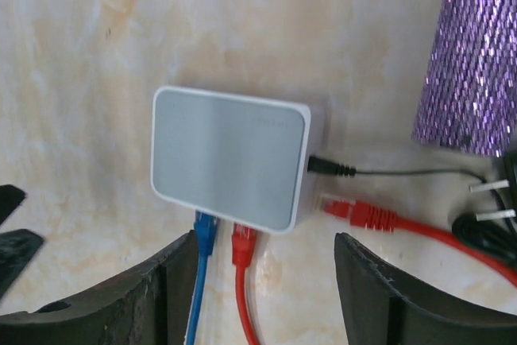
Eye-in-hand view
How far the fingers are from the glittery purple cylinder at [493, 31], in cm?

approx. 11.4 cm

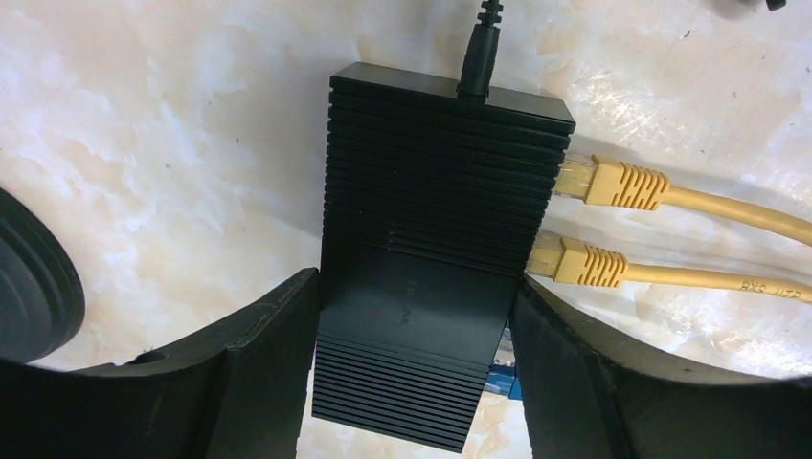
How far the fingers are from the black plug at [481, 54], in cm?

approx. 7.9 cm

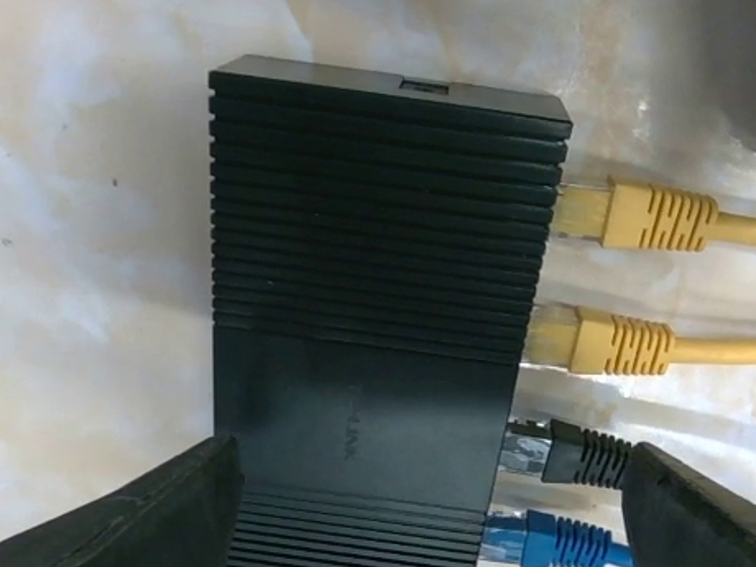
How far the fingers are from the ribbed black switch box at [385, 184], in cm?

approx. 5.7 cm

